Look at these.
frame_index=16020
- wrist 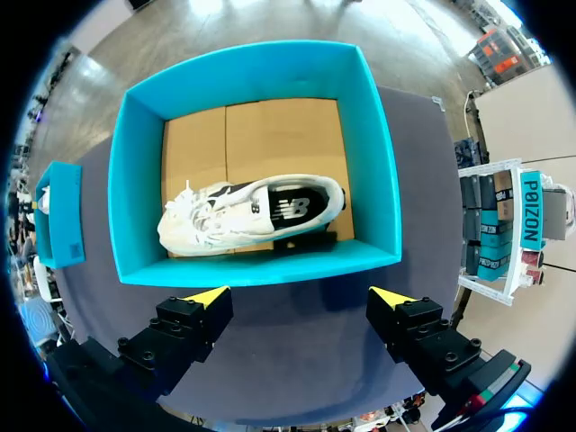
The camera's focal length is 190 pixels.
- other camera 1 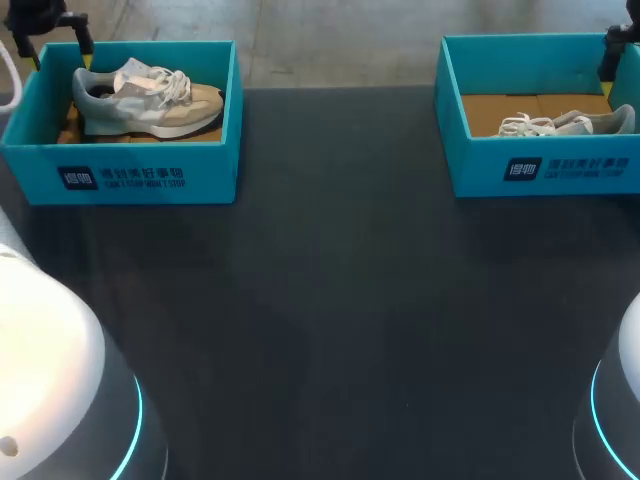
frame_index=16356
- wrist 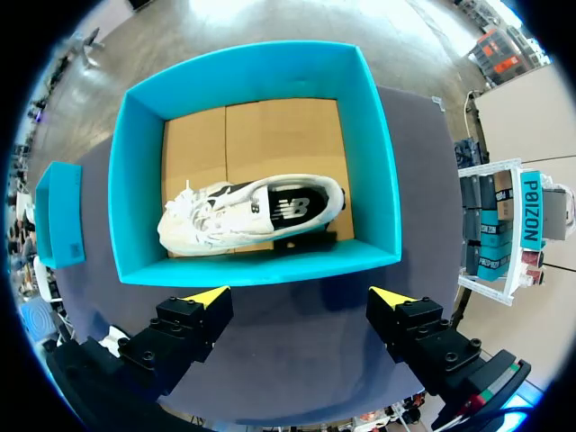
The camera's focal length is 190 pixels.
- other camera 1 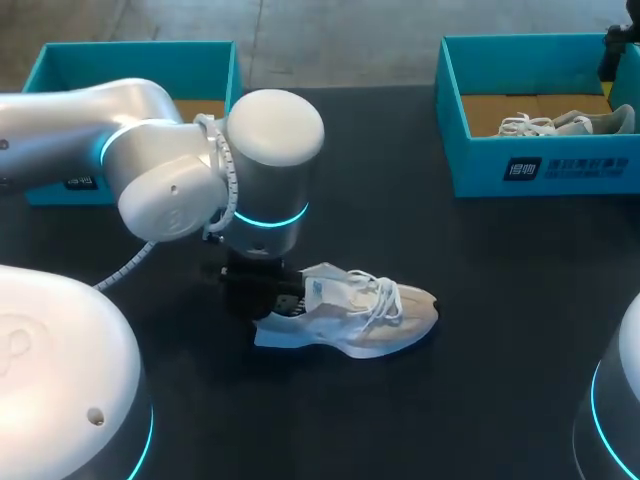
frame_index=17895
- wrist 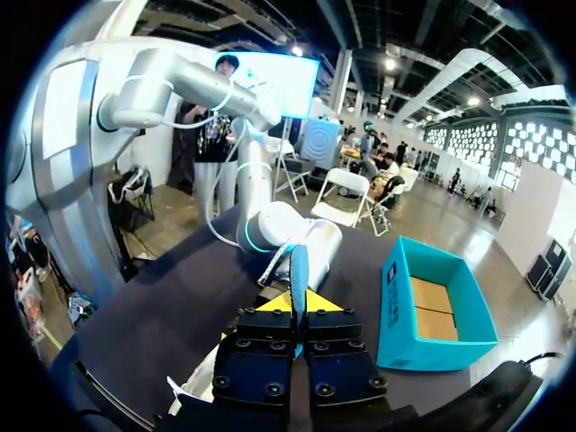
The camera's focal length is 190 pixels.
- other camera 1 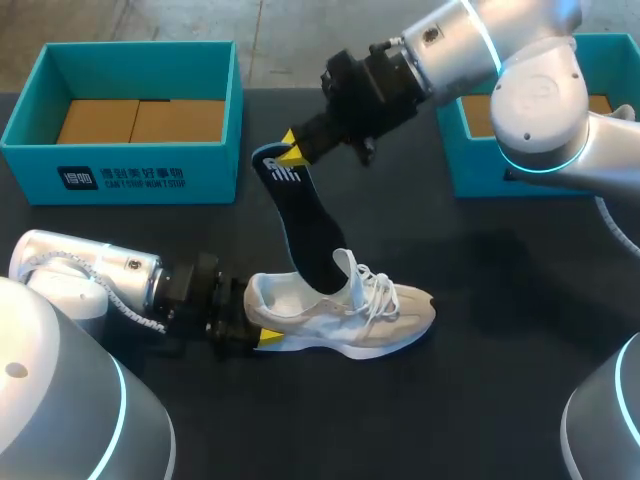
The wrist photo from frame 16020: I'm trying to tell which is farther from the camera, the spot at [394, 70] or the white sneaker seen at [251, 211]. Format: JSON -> {"estimate": "spot at [394, 70]"}
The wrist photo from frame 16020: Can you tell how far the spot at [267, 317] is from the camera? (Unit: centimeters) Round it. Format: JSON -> {"estimate_cm": 32}
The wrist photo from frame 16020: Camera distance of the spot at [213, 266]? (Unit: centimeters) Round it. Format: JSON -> {"estimate_cm": 23}
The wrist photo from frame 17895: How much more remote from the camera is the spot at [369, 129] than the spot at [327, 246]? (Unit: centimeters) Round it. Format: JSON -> {"estimate_cm": 255}
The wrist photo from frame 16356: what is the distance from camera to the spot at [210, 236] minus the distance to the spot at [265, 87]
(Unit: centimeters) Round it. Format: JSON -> {"estimate_cm": -5}
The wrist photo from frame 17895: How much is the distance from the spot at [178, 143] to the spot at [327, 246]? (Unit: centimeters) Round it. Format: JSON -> {"estimate_cm": 307}
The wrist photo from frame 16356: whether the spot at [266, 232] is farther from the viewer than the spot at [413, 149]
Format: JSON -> {"estimate": false}
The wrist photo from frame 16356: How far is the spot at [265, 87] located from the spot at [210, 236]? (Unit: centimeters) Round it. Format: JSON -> {"estimate_cm": 26}
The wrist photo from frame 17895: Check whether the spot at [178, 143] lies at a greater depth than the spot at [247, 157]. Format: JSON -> {"estimate": true}
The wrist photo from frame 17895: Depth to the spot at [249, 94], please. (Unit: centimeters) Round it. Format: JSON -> {"estimate_cm": 44}
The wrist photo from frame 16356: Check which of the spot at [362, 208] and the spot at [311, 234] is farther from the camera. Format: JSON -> {"estimate": "spot at [311, 234]"}
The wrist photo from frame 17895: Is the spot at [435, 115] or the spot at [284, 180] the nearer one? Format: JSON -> {"estimate": "spot at [284, 180]"}
